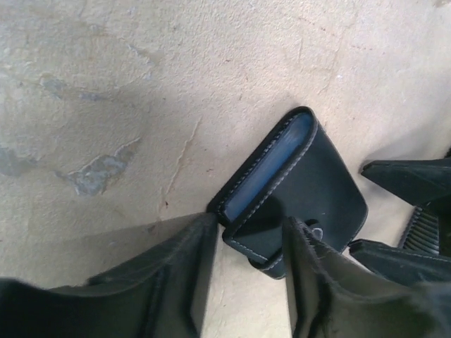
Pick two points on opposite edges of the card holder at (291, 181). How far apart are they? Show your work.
Real size: about 7.7 cm
Edges: (248, 258), (338, 154)
Size in the image = sqrt((338 - 248)^2 + (258 - 154)^2) = 138 px
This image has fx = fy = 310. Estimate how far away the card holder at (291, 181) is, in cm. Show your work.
Depth = focal length * real size / size in the image = 310 * 7.7 / 138 = 17.3 cm
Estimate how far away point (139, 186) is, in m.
0.124
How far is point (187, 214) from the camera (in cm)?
14.4
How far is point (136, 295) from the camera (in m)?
0.061
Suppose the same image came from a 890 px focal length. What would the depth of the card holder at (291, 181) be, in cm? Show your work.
Depth = focal length * real size / size in the image = 890 * 7.7 / 138 = 49.7 cm
